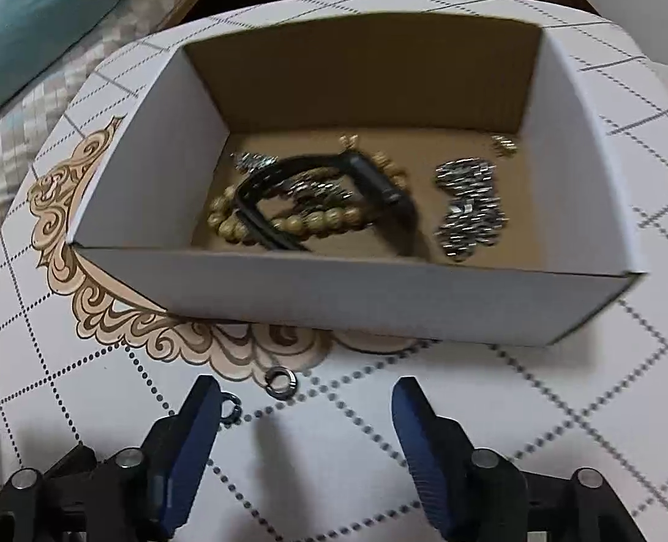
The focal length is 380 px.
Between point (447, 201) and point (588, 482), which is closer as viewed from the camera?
point (588, 482)

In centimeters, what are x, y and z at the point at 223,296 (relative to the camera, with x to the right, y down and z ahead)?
(-4.0, 0.9, 13.4)

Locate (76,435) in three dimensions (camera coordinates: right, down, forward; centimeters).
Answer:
(-13.6, 8.7, 15.2)

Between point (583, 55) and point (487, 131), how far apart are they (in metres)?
0.14

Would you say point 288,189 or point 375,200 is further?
point 288,189

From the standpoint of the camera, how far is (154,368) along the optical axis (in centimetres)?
16.2

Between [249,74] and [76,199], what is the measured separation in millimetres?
163

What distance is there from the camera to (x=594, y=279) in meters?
0.08

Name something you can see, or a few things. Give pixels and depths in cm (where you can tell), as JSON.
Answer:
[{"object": "tabletop", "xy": [585, 411], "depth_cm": 12.3}, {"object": "box", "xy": [352, 295], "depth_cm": 11.3}, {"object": "bed", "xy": [21, 25]}]

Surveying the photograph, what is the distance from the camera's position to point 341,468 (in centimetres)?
13.2

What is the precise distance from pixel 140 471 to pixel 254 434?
7.6cm

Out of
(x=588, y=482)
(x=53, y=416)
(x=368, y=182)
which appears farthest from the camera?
(x=53, y=416)

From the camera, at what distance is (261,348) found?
0.518 feet

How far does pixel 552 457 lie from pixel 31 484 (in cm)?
17.1

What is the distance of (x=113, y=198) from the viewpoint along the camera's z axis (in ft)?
0.42

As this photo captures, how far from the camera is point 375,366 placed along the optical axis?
0.15 meters

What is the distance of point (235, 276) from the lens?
11.1cm

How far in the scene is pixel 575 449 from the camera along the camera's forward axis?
0.12 m
